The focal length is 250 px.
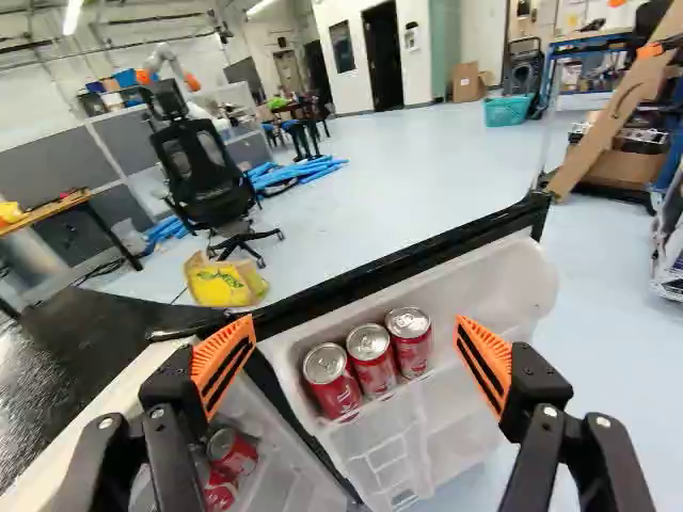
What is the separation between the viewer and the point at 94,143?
2189 mm

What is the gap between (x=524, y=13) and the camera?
4.835 meters

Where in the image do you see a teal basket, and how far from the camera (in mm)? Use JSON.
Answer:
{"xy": [508, 112], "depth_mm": 3381}

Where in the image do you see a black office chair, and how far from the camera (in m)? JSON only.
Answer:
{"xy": [203, 176], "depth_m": 1.556}

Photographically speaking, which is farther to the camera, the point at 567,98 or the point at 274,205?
the point at 567,98

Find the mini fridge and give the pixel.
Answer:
(92, 342)

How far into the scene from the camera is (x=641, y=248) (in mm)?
1288

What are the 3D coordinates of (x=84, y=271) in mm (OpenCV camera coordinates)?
(-2519, 54, 2355)

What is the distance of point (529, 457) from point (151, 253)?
313.0 centimetres

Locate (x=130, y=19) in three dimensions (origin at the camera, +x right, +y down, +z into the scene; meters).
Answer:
(-4.854, -5.405, 5.303)

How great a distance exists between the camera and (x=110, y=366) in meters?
0.258

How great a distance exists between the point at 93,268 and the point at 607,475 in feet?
11.331

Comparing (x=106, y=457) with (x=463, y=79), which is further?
(x=463, y=79)

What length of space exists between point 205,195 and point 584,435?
78.25 inches

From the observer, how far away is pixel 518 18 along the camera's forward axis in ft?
16.192

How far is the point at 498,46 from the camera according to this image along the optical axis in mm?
5206

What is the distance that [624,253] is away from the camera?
1290 millimetres

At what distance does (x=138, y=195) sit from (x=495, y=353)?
11.109 ft

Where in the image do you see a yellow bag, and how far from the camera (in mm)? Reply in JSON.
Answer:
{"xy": [219, 281], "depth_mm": 1465}

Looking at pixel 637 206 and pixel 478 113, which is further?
pixel 478 113

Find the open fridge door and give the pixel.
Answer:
(454, 287)

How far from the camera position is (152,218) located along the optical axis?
106.10 inches
